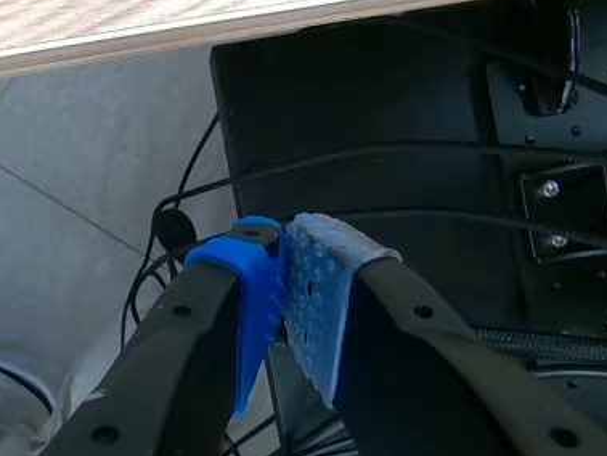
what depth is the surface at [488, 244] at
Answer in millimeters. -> 403 mm, roughly.
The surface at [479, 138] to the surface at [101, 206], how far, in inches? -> Best guess: 22.8 in.
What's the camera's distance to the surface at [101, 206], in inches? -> Somewhere near 32.9 in.
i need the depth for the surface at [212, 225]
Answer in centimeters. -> Maybe 85.7 cm.
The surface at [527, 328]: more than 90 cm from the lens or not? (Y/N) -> N.
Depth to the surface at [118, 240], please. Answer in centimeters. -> Approximately 84.2 cm.
